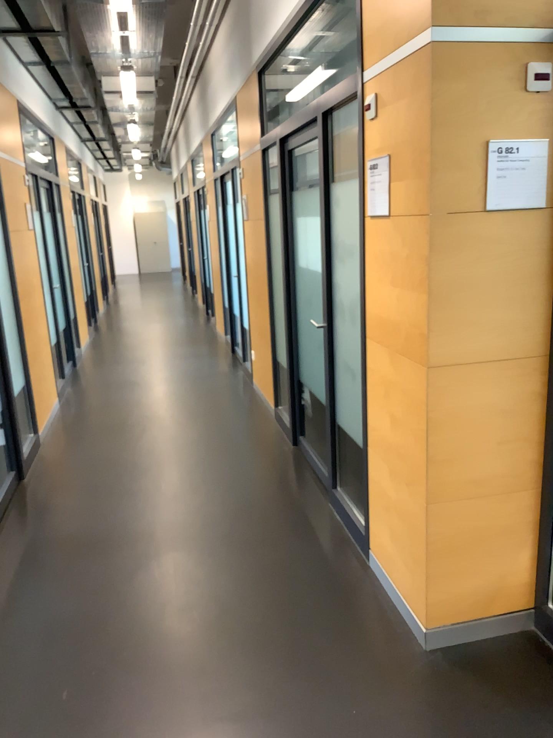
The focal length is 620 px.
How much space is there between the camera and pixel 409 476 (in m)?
2.27

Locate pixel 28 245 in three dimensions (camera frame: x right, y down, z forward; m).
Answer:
(-1.80, -0.84, 4.51)

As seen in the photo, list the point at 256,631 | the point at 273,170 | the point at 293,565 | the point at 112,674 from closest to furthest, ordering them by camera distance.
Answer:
the point at 112,674 → the point at 256,631 → the point at 293,565 → the point at 273,170

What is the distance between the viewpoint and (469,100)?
192 cm

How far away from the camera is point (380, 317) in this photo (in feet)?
7.62

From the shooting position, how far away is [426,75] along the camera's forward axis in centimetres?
189

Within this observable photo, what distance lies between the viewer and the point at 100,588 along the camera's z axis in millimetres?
2766

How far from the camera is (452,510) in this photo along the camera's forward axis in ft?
7.33

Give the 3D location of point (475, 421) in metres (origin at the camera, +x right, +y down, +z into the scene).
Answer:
(0.70, 0.21, 2.17)

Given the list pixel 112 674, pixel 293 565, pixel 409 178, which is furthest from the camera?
pixel 293 565

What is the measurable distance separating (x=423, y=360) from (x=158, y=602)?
1535 millimetres

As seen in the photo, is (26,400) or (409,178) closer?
(409,178)

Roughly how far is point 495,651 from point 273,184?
3.11 meters

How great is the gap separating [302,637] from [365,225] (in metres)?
1.63

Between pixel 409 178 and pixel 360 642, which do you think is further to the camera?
pixel 360 642

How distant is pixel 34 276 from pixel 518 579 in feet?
12.5

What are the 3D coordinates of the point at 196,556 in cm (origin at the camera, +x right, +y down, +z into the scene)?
(-38, 95, 299)

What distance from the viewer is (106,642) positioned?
2408 mm

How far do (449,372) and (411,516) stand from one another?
1.86 feet

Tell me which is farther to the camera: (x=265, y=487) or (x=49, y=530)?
(x=265, y=487)

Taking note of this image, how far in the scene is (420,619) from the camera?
2336 mm

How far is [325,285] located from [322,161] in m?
0.61

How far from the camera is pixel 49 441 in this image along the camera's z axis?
466 cm
